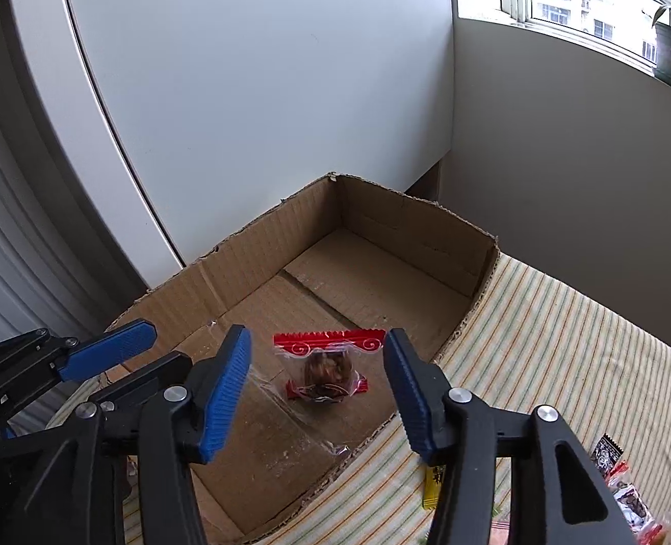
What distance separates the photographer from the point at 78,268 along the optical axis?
293 millimetres

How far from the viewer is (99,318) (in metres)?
0.341

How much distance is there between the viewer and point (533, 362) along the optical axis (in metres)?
0.196

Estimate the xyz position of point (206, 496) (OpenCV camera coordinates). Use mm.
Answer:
(-79, 146, 151)

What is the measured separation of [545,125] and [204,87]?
1.943ft

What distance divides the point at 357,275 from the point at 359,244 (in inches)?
1.42

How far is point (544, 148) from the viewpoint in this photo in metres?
0.492

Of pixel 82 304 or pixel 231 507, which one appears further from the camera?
pixel 82 304

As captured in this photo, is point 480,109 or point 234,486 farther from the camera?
point 480,109

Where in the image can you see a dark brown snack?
(328, 370)

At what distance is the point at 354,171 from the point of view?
421mm

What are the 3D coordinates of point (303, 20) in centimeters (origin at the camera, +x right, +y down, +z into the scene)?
(-2.8, -25.2, 23.9)

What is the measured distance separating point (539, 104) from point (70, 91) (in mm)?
681

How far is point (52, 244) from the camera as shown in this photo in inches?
9.95

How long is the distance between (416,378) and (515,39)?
62.8 cm

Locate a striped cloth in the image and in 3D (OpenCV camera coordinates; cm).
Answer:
(567,339), at (18.9, 5.7, 20.0)

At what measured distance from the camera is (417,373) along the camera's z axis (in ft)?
0.295

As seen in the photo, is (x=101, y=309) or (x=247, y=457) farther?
(x=101, y=309)

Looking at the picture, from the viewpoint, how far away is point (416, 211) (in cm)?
23.9
